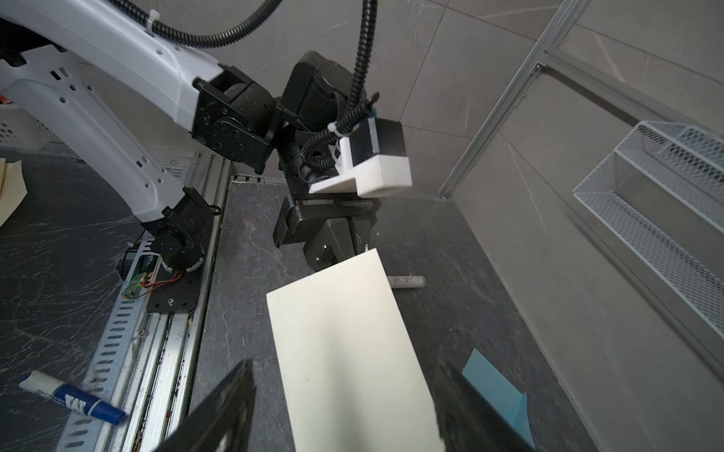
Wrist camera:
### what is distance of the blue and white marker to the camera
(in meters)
0.318 m.

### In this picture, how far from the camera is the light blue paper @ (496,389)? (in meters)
0.491 m.

